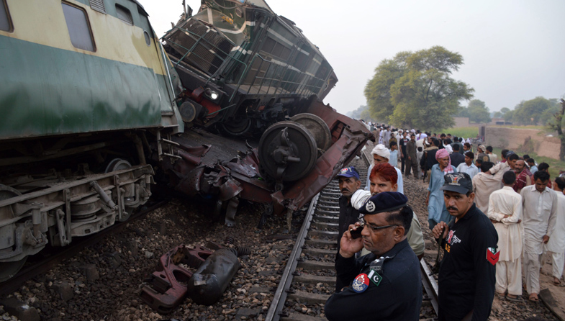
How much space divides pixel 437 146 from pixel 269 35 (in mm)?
6239

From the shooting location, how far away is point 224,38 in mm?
9436

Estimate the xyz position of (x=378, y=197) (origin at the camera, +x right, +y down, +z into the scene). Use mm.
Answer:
(532, 206, 2022)

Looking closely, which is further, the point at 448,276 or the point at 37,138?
the point at 37,138

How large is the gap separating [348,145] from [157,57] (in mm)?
3876

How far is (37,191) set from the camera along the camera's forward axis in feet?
12.5

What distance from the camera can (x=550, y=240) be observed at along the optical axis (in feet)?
19.2

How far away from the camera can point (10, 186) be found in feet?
13.1

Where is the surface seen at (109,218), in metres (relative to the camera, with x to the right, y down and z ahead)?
(-2.33, 0.78, 4.89)

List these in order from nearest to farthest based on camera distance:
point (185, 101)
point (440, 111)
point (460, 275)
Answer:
point (460, 275), point (185, 101), point (440, 111)

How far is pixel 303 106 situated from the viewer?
15.3 m

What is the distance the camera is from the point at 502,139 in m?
36.8

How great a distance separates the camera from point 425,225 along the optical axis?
7892 mm

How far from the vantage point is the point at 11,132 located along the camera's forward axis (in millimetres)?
3049

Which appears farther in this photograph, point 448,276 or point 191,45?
point 191,45

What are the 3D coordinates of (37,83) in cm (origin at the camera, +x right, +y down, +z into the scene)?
(-225, -71, 332)

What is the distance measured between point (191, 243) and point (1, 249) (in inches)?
117

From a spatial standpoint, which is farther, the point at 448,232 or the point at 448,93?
the point at 448,93

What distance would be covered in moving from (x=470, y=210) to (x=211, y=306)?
9.54 ft

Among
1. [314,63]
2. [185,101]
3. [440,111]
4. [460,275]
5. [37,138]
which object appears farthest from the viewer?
[440,111]

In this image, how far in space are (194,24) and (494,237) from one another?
8.96 m

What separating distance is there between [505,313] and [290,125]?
4.39 meters

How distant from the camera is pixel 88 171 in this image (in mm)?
5251
